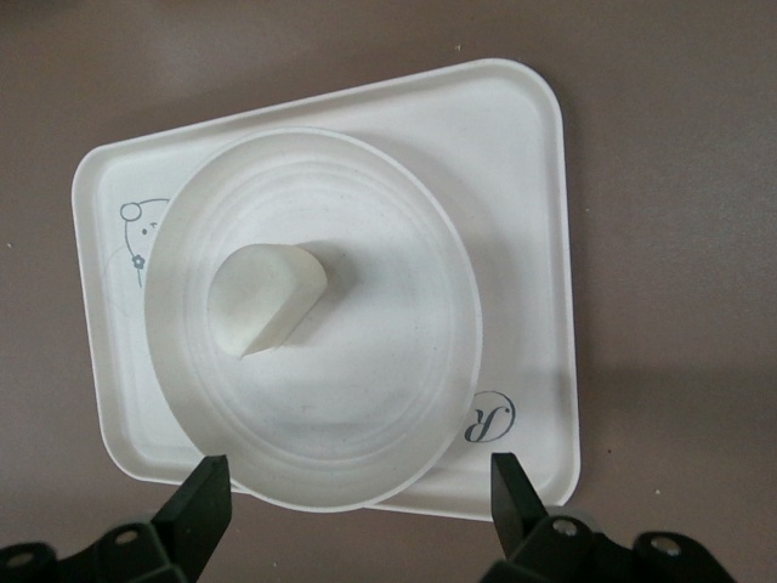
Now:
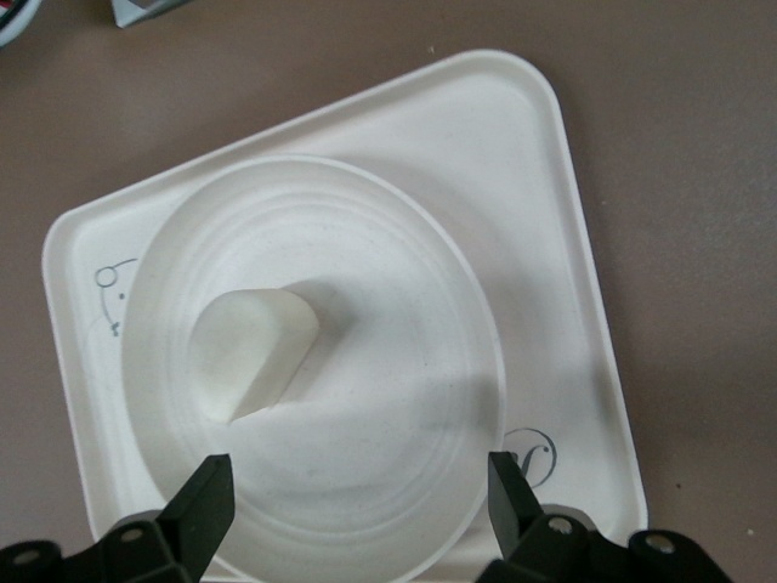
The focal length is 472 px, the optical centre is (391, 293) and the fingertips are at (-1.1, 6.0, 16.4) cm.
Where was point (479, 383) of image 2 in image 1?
[459, 349]
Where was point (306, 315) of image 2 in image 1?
[317, 272]
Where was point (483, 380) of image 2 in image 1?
[463, 347]
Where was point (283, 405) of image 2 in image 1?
[287, 347]
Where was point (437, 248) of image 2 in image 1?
[439, 229]
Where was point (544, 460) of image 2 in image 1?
[504, 419]
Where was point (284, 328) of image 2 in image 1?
[298, 282]
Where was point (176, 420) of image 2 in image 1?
[188, 349]
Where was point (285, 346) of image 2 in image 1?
[297, 298]
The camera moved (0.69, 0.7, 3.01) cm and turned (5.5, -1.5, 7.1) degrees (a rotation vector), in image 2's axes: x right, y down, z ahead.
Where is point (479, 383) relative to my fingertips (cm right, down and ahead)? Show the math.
In image 1: (459, 349)
Lens distortion: small
Corrected for the turn = (459, 349) rotated by (-5.5, 1.5, -7.1) degrees = (482, 386)
Disparity in x = 482 - 479 = 3 px, too small to triangulate
Depth by eye ≈ 20.0 cm
Right of the camera = (x - centre x) * depth / focal length = (479 - 391) * 20.0 / 472 = 3.7 cm
Down from the camera = (y - centre y) * depth / focal length = (383 - 293) * 20.0 / 472 = 3.8 cm
From the fingertips = (right, down, depth) - fingertips = (3.7, 3.8, 20.0) - (-1.1, 6.0, 16.4) = (4.8, -2.2, 3.6) cm
Between the fingers? no
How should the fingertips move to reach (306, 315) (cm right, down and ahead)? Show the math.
In image 1: (317, 272)
Lens distortion: small
Corrected for the turn = (317, 272) rotated by (-5.5, 1.5, -7.1) degrees = (330, 326)
Disparity in x = 330 - 306 = 24 px
Pixels from centre = 330 - 391 = -61 px
Depth = (focal length * move right - pixels from centre * move ahead) / disparity = (472 * 0.69 - (-61) * 3.01) / 24 = (325.68 - (-183.61)) / 24 = 509.29 / 24 = 21.2 cm
Right of the camera = (x - centre x) * depth / focal length = (306 - 391) * 21.2 / 472 = -3.8 cm
Down from the camera = (y - centre y) * depth / focal length = (315 - 293) * 21.2 / 472 = 1.0 cm
From the fingertips = (right, down, depth) - fingertips = (-3.8, 1.0, 21.2) - (-1.1, 6.0, 16.4) = (-2.7, -5.0, 4.8) cm
Between the fingers? no
